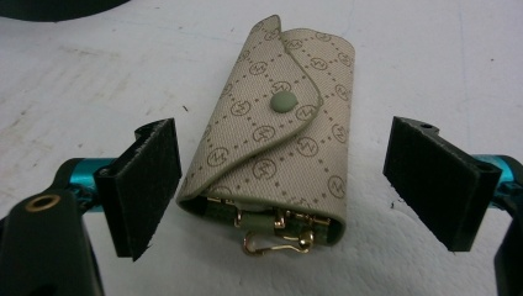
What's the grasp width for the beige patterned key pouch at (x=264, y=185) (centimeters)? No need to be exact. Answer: 6
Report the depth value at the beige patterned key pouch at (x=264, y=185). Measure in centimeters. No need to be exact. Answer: 9
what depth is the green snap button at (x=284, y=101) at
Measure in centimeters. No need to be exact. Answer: 10
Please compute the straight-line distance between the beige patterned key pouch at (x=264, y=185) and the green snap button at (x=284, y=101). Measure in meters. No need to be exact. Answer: 0.03
